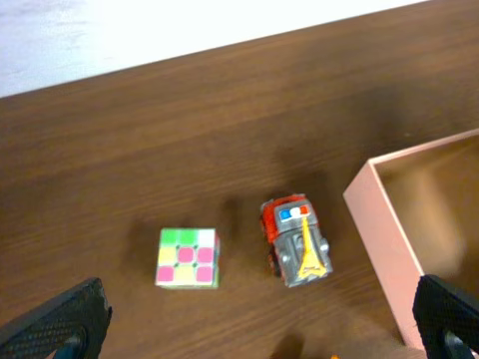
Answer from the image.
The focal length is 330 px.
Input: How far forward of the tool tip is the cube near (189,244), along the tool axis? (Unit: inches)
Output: 7.9 inches.
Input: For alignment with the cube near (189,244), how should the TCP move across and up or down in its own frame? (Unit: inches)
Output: Left 3.1 inches / down 5.3 inches.
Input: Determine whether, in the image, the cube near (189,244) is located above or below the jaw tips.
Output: Above.
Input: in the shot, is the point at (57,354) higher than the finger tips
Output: No.
